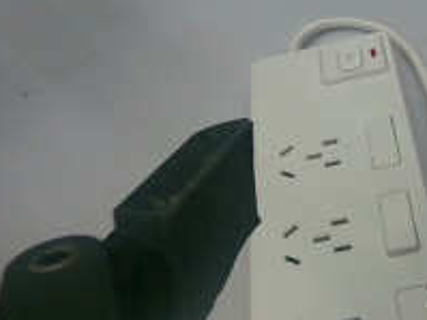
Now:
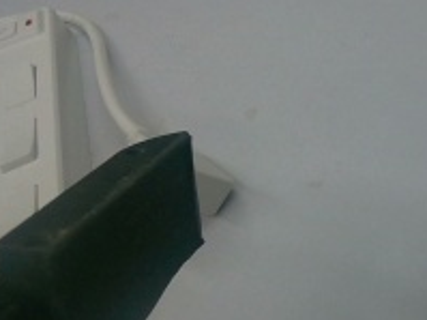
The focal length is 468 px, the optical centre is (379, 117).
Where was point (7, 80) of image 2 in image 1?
[366, 128]
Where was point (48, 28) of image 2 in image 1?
[392, 65]
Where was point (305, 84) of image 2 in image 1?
out of view
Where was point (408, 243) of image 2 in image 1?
out of view
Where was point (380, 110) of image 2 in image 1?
out of view
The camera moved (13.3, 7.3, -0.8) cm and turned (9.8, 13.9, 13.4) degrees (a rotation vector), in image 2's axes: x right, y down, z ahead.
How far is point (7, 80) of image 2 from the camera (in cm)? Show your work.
In image 1: (366, 128)
Lens distortion: small
With the camera's turn undone = (366, 128) rotated by (-9.8, -13.9, -13.4) degrees = (262, 227)
Disparity in x = 262 - 7 = 255 px
Pixels from centre = 262 - 379 = -117 px
Depth = (focal length * move right - pixels from centre * move ahead) / disparity = (468 * 13.3 - (-117) * (-0.8)) / 255 = (6224.4 - 93.6) / 255 = 6130.8 / 255 = 24.0 cm
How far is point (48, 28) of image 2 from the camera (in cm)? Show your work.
In image 1: (392, 65)
Lens distortion: small
With the camera's turn undone = (392, 65) rotated by (-9.8, -13.9, -13.4) degrees = (275, 157)
Disparity in x = 275 - 48 = 227 px
Pixels from centre = 275 - 379 = -104 px
Depth = (focal length * move right - pixels from centre * move ahead) / disparity = (468 * 13.3 - (-104) * (-0.8)) / 227 = (6224.4 - 83.2) / 227 = 6141.2 / 227 = 27.1 cm
